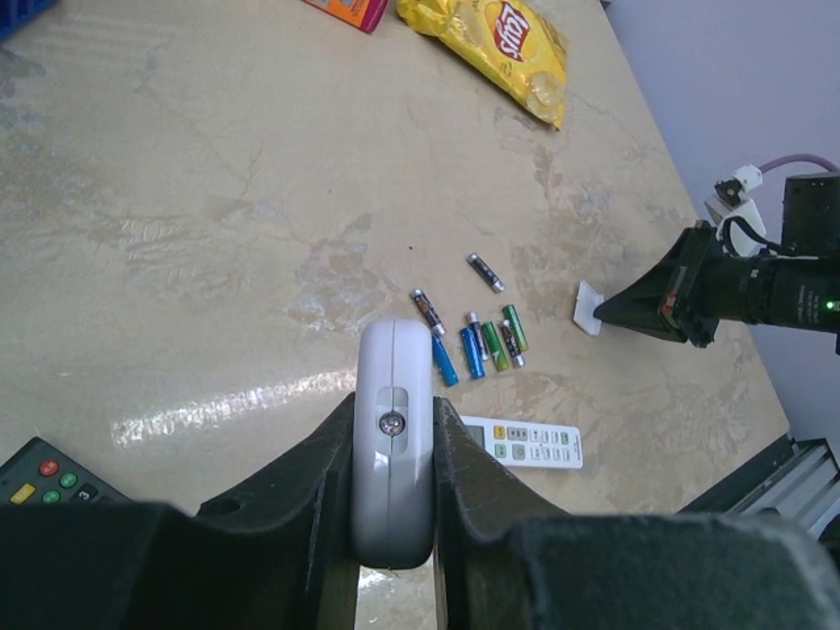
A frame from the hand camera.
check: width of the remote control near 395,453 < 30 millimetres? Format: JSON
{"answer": true}
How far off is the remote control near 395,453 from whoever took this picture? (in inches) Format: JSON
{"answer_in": 4.0}
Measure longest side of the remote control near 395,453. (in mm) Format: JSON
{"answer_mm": 51}
